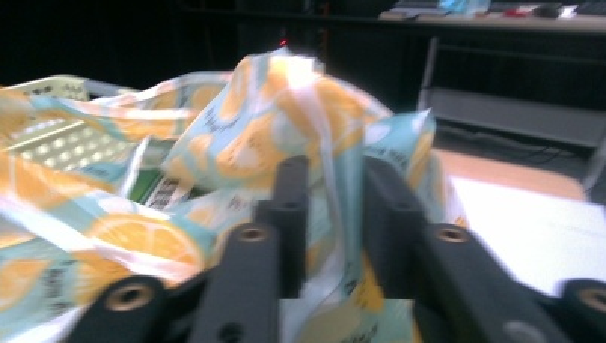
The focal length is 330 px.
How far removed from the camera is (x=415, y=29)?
3.186 ft

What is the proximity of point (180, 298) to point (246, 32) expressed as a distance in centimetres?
152.9

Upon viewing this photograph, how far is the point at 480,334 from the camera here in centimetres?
4.6

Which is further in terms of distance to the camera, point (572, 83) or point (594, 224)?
point (572, 83)

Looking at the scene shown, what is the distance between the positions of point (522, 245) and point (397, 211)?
27.1 centimetres

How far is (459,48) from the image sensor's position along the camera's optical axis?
146.7 cm

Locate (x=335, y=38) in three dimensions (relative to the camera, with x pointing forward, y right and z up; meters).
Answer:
(1.936, 0.192, 0.788)

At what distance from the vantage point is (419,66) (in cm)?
158.1

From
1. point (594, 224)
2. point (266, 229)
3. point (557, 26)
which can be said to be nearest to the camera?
point (266, 229)

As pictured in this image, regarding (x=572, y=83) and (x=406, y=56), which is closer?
(x=572, y=83)

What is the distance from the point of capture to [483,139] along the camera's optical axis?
1718mm

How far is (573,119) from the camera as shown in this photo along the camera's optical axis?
1.357m

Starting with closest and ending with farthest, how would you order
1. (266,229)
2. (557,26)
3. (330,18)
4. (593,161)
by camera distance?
(266,229) < (557,26) < (330,18) < (593,161)

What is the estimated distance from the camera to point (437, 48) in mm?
1509

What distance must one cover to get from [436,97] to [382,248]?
5.669ft

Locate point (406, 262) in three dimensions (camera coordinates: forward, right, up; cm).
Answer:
(7.6, 2.4, -2.1)

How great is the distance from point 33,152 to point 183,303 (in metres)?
0.345

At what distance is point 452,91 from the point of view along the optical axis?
1.588 m

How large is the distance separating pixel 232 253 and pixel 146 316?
0.018m

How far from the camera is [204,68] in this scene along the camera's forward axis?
1582 millimetres

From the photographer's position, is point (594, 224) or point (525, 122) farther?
point (525, 122)

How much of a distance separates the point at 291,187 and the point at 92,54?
1.463 metres

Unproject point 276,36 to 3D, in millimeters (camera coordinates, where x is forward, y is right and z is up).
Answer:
(1579, -126, 649)
